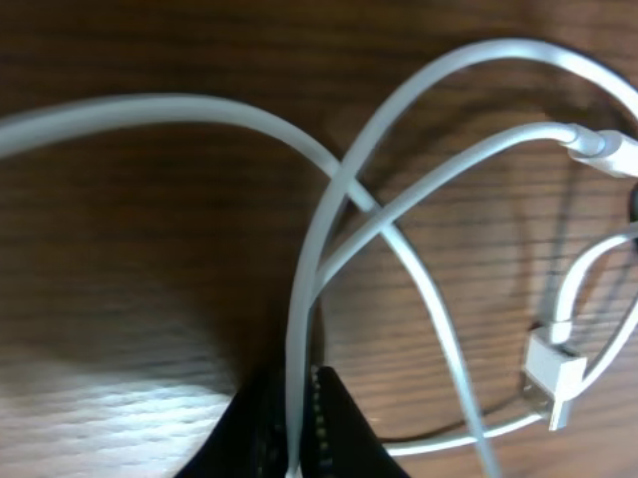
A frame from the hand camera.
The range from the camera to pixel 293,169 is seven centimetres.
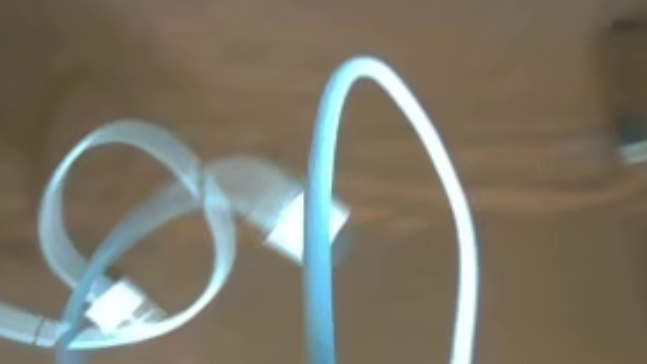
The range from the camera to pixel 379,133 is forty-one centimetres.
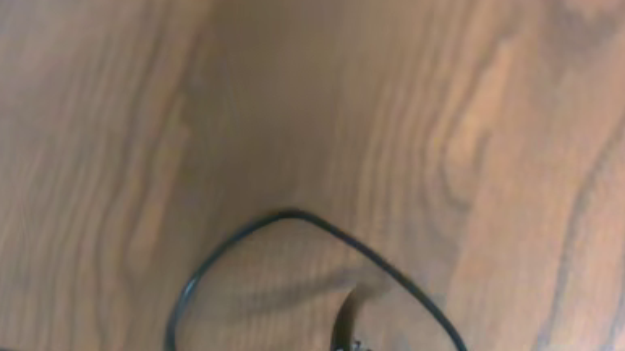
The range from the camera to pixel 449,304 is twenty-seven centimetres.
